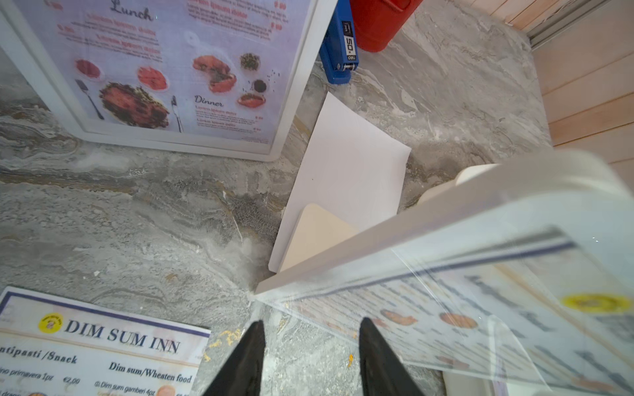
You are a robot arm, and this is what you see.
If this photo were mirrored horizontally, would the blue stapler appear to the left or right of the DIM SUM INN menu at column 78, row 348? Left.
Which of the blue stapler or the DIM SUM INN menu would a right-to-left scan of the image pass over first? The blue stapler.
If detections are sorted by top-left-origin y in descending order, which comes first, the DIM SUM INN menu or the blue stapler? The DIM SUM INN menu.
